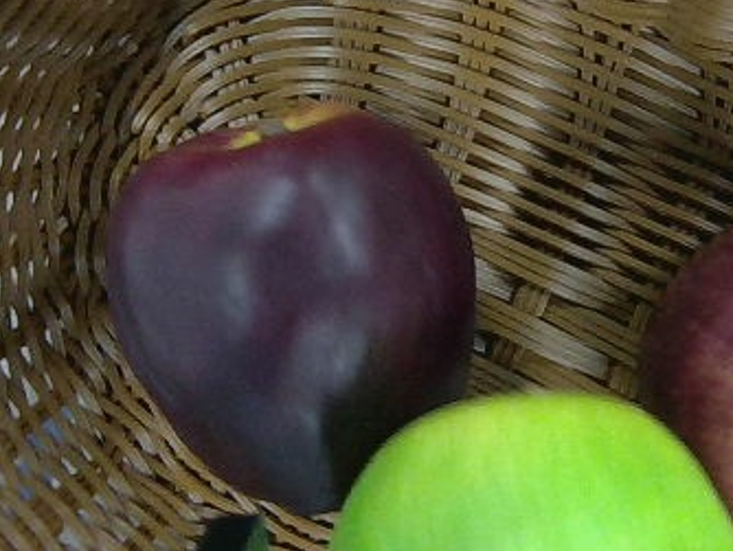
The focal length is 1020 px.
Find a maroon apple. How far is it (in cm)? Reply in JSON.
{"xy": [295, 279], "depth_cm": 18.9}
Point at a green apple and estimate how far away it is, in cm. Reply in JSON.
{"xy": [532, 543], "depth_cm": 15.1}
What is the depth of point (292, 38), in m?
0.260
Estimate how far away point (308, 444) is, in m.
0.196
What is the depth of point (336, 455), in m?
0.197
